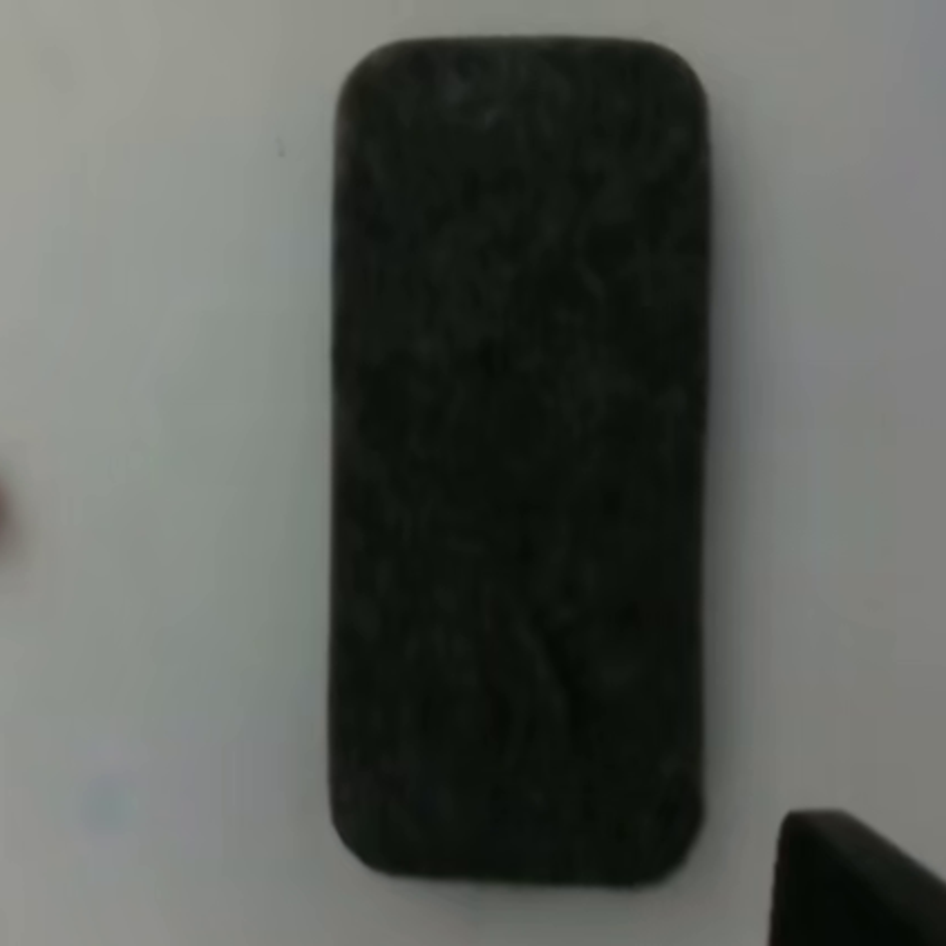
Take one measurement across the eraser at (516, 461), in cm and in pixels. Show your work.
Physical size ≈ 5.0 cm
Edge pixels: (332, 459), (704, 464)
Size in the image = √((704 - 332)² + (464 - 459)²) = 372 px
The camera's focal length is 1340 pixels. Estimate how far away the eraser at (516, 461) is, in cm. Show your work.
Depth = focal length × physical size / size in the image = 1340 × 5.0 / 372 = 18.0 cm
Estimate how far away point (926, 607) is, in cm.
19.3
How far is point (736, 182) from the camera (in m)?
0.193
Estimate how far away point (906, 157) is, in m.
0.192
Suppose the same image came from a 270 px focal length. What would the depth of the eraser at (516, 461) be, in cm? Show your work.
Depth = focal length × physical size / size in the image = 270 × 5.0 / 372 = 3.6 cm
